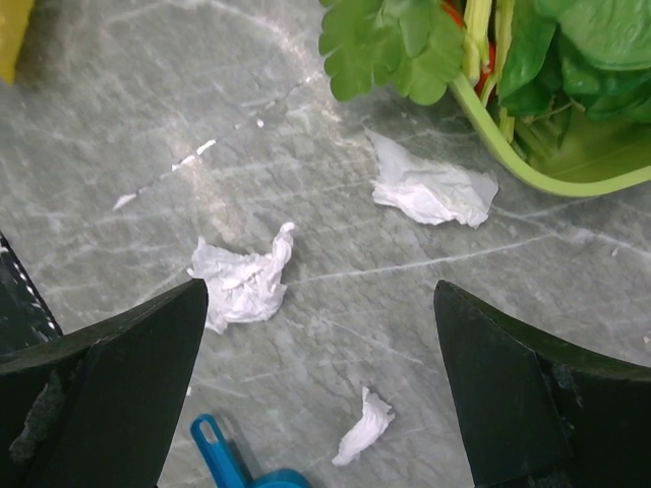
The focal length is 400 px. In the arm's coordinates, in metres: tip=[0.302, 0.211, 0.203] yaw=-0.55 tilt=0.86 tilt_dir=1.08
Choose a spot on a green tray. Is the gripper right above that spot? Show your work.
Green tray: at (602, 158)
Spot straight below the gripper: (344, 260)
Gap right in the picture ~ 0.201 m
Gap up in the picture ~ 0.082 m
Picture right, in the arm's axes = (cos(yaw), sin(yaw)) = (cos(-0.55), sin(-0.55)) = (0.853, -0.523)
Picture up, in the arm's axes = (-sin(yaw), cos(yaw)) = (0.523, 0.853)
Move = gap right * picture right + gap up * picture up = 0.201 * (0.853, -0.523) + 0.082 * (0.523, 0.853) = (0.214, -0.035) m
Goal = tip + move = (0.302, 0.211) + (0.214, -0.035) = (0.516, 0.176) m
Distance to move = sqrt(0.214**2 + (-0.035)**2) = 0.217 m
Lined up (within 0.02 m)? 0.217 >= 0.02, so no
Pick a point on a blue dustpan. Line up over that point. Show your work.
Blue dustpan: at (227, 472)
Spot straight below the gripper: (344, 260)
Gap right in the picture ~ -0.098 m
Gap up in the picture ~ -0.180 m
Picture right, in the arm's axes = (cos(yaw), sin(yaw)) = (cos(-0.55), sin(-0.55)) = (0.853, -0.523)
Picture up, in the arm's axes = (-sin(yaw), cos(yaw)) = (0.523, 0.853)
Move = gap right * picture right + gap up * picture up = -0.098 * (0.853, -0.523) + (-0.180) * (0.523, 0.853) = (-0.178, -0.102) m
Goal = tip + move = (0.302, 0.211) + (-0.178, -0.102) = (0.124, 0.109) m
Distance to move = sqrt((-0.178)**2 + (-0.102)**2) = 0.205 m
Lined up already (within 0.02 m)? 0.205 >= 0.02, so no
